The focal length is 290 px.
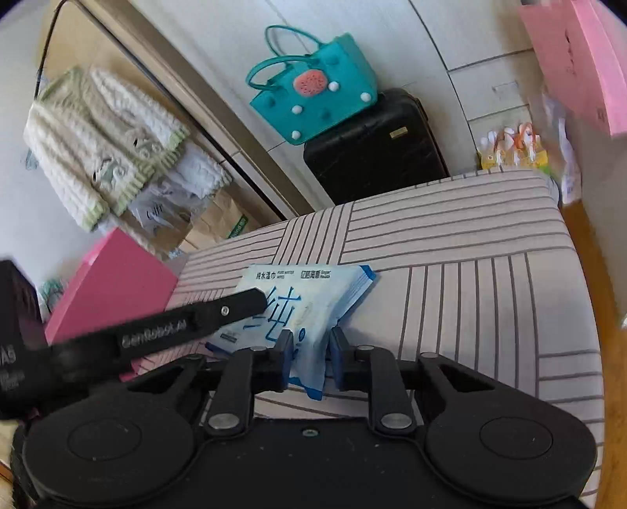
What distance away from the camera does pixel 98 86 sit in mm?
747

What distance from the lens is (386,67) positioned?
2.296 feet

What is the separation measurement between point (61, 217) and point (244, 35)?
129.6 centimetres

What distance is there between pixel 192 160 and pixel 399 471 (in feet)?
4.354

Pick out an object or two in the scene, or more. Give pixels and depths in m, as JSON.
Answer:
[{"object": "cream cardigan", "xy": [98, 141], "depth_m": 0.777}]

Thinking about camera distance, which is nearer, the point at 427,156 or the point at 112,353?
the point at 112,353

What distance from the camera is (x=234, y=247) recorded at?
314mm

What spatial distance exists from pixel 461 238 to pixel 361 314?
7.6cm

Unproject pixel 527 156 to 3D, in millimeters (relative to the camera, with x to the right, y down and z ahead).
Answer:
(673, -359, 664)

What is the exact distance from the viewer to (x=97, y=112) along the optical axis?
2.525ft

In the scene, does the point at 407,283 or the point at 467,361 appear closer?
the point at 467,361

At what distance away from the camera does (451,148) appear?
86.9 centimetres

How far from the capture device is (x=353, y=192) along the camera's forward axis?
2.713 feet

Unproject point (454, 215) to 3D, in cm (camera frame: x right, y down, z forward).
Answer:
(9.4, -3.7, 17.0)

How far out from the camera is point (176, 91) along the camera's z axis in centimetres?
94.2

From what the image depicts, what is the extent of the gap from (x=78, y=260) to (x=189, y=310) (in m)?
1.591

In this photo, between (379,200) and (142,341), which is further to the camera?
(379,200)

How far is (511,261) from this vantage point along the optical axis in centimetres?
12.9
